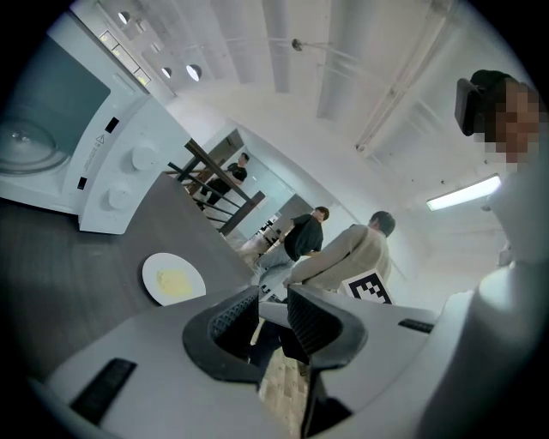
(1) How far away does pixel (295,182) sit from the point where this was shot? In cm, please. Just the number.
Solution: 417.4
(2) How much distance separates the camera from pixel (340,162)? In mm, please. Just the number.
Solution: 2531
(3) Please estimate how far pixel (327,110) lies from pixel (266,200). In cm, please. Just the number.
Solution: 335.8
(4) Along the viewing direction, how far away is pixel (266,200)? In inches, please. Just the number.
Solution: 186.5
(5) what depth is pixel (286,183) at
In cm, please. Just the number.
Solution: 471.2
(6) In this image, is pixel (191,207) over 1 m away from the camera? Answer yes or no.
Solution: no
